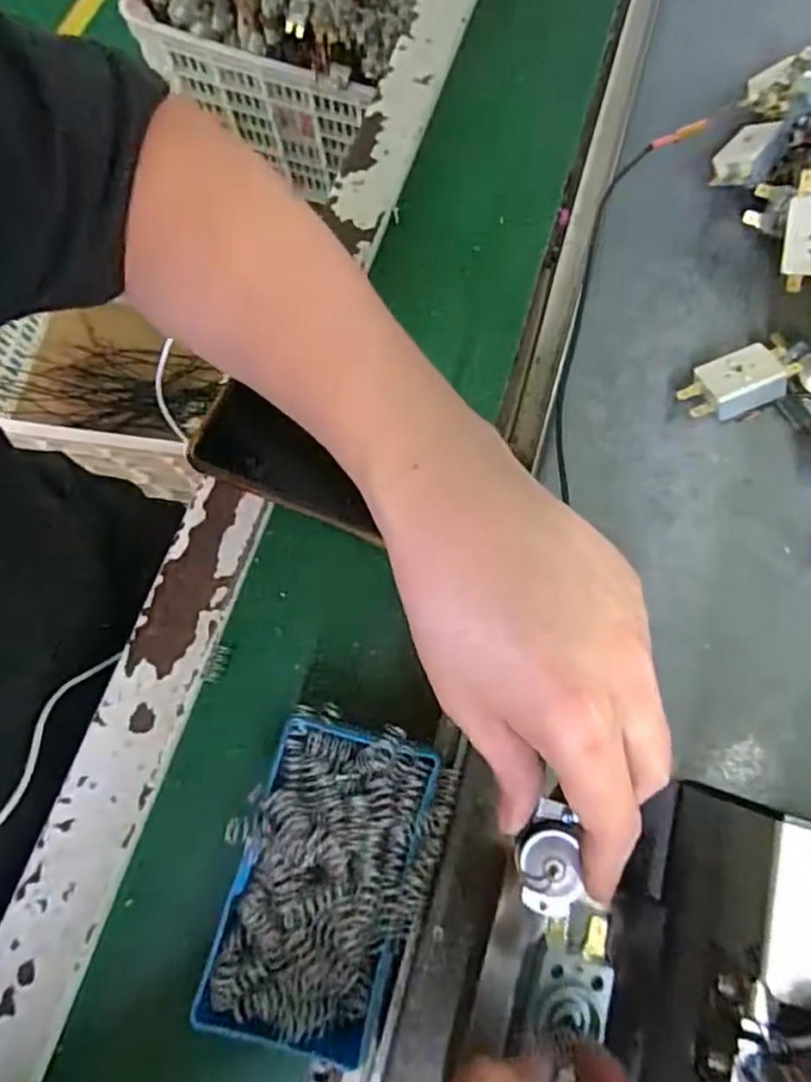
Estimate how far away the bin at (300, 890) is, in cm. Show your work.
Opposite edges: (353, 727), (275, 1043)
Actual size ≈ 13.5 cm
Size in pixels = √((353 - 275)² + (1043 - 727)²) = 325 px
Focal length ≈ 630 px
Depth = focal length · actual size / size in pixels = 630 · 13.5 / 325 = 26.2 cm
